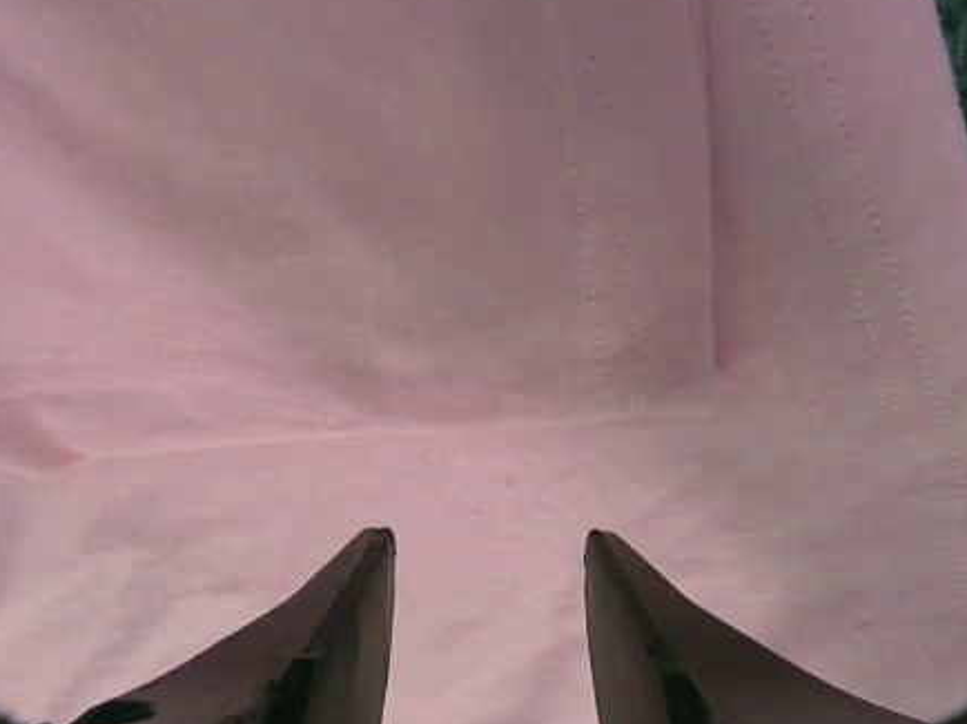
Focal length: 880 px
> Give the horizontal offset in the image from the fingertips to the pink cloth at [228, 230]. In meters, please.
left 0.046
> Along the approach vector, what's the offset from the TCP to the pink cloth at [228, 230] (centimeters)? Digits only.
4.6
